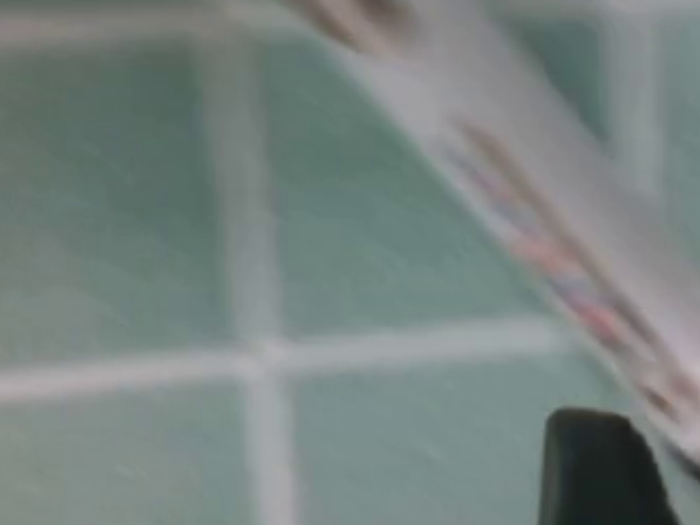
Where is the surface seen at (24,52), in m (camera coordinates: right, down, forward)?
(-0.035, -0.023, 0.140)

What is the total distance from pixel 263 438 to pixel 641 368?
4.6 cm

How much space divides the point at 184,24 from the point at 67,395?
0.045 meters

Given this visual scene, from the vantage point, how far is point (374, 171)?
0.493 ft

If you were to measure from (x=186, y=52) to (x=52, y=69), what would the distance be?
0.048 ft

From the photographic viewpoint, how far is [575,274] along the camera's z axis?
0.143 metres

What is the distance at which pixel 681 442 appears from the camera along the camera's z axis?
0.152m

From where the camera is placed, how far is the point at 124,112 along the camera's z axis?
5.66 inches

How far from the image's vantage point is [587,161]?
0.463ft

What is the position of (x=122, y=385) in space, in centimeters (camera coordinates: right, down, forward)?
(-2.7, 1.4, 15.2)

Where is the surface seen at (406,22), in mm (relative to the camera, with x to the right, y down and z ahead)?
(6, -25, 132)

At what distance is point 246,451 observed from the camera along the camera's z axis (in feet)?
0.516

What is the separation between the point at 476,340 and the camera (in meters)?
0.159

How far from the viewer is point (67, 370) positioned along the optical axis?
0.151m

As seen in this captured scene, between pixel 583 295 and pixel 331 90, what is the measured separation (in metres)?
0.037

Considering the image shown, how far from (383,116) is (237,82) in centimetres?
1.7

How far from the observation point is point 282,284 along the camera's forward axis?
15.2 centimetres
